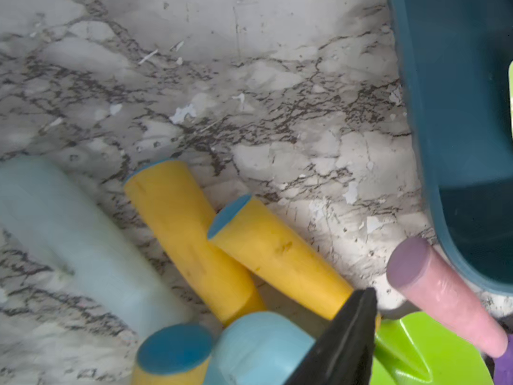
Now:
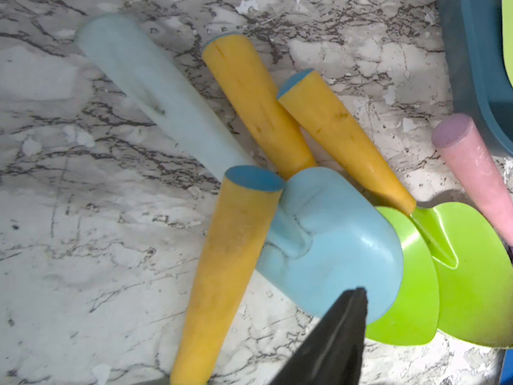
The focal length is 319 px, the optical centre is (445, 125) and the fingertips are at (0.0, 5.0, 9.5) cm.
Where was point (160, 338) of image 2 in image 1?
out of view
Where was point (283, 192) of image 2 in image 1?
[212, 357]
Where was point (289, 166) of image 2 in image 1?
[224, 314]
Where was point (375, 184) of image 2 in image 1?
[329, 311]
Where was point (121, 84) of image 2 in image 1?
[24, 242]
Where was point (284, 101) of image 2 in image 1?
[216, 241]
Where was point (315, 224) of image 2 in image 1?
[254, 382]
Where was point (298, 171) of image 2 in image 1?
[234, 319]
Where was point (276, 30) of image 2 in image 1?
[217, 136]
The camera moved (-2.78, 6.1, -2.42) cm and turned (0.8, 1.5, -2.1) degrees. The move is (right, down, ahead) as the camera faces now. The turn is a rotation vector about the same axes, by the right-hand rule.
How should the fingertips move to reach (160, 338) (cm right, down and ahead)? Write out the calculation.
Match in image 1: out of view, so can't triangulate
Depth by eye ≈ 16.7 cm
Right of the camera ≈ -15.0 cm
Down from the camera ≈ 10.5 cm
From the fingertips = (right, down, depth) - fingertips = (-15.0, 10.5, 16.7) - (0.0, 5.0, 9.5) = (-15.0, 5.5, 7.2) cm
Between the fingers? no
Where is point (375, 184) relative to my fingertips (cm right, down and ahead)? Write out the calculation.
Match in image 1: (329, 311)
Lens distortion: small
Without the rotation = (329, 311) rotated by (-0.8, -1.5, 2.1) degrees = (311, 314)
Shift in y = 314 - 184 = 130 px
Pixels from centre = 314 - 125 = 189 px
Depth = (focal length * move down - pixels from centre * move ahead) / shift = (319 * 6.1 - 189 * (-2.42)) / 130 = (1945.9 - (-457.38)) / 130 = 2403.28 / 130 = 18.5 cm
Right of the camera ≈ -4.0 cm
Down from the camera ≈ 3.2 cm
From the fingertips = (right, down, depth) - fingertips = (-4.0, 3.2, 18.5) - (0.0, 5.0, 9.5) = (-4.0, -1.8, 9.0) cm
Between the fingers? no
